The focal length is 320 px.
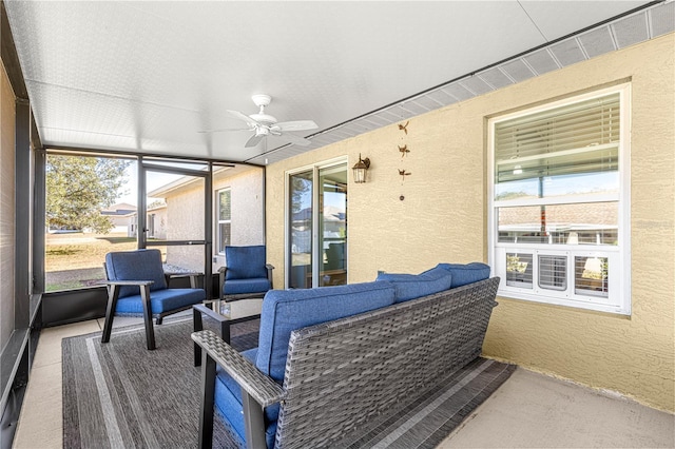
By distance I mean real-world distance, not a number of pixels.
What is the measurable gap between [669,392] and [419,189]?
2.36 m

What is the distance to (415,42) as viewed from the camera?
6.84 feet

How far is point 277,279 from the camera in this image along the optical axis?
18.4 ft

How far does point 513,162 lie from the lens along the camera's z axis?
2.84m

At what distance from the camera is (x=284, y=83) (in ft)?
8.66

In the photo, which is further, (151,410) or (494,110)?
(494,110)

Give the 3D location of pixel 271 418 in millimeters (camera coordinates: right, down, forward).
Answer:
(-270, 798, 1293)

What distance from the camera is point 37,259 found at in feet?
13.2

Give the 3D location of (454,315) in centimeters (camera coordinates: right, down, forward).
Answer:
(74, 58, 200)

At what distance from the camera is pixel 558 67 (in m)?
2.44

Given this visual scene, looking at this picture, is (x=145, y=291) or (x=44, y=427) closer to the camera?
(x=44, y=427)

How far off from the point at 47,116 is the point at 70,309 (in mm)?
2435

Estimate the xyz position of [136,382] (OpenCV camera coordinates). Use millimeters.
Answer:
(-1546, 1213, 2428)

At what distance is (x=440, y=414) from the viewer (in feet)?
6.51

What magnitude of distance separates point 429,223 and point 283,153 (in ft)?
9.34

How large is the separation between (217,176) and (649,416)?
6010 millimetres

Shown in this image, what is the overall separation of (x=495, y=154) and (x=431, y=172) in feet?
2.00

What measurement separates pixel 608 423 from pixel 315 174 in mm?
4185

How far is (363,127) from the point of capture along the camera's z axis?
383 centimetres

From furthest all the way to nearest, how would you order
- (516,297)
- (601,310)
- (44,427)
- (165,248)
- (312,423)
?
(165,248), (516,297), (601,310), (44,427), (312,423)

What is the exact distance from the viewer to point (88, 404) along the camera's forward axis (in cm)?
212

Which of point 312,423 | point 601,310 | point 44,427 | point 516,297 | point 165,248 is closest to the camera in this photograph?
point 312,423

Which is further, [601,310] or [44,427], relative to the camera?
[601,310]
